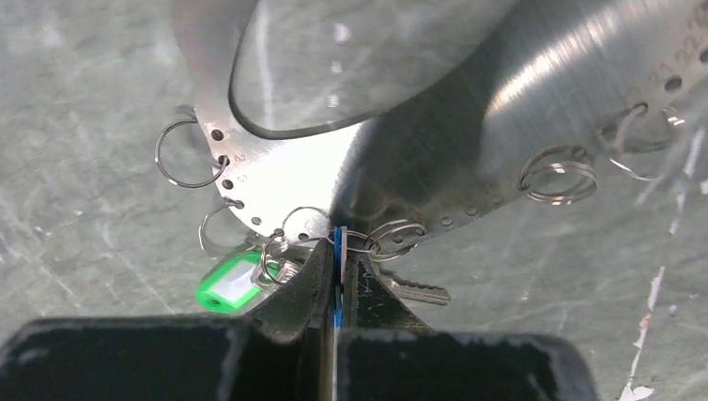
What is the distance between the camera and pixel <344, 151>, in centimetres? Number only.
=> 13.8
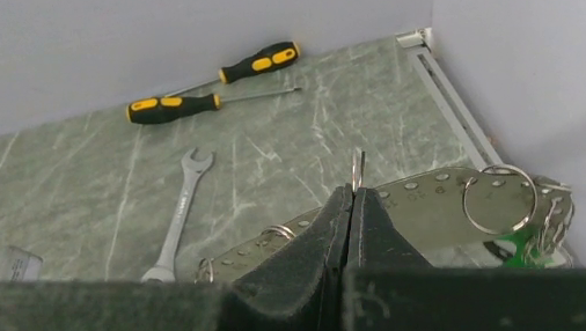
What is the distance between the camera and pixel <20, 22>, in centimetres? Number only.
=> 54.1
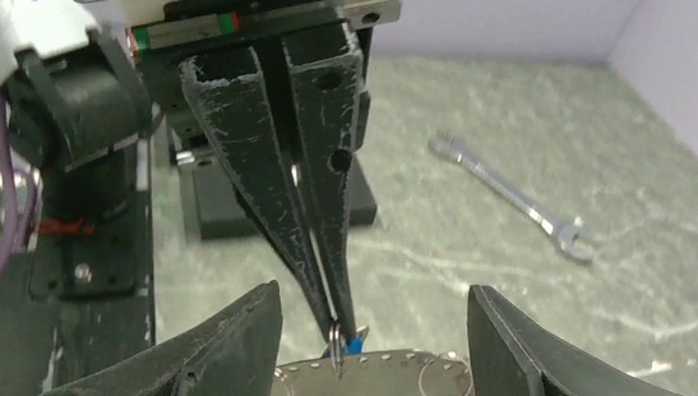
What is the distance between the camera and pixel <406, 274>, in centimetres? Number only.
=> 49.8
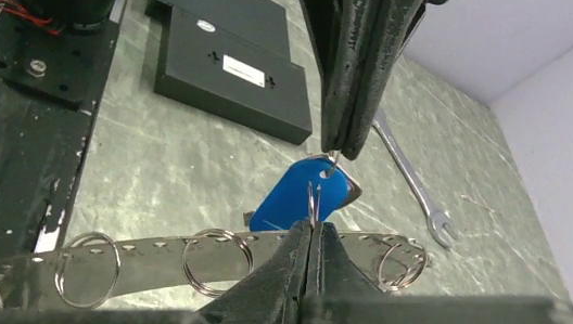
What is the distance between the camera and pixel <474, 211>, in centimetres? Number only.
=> 65.3
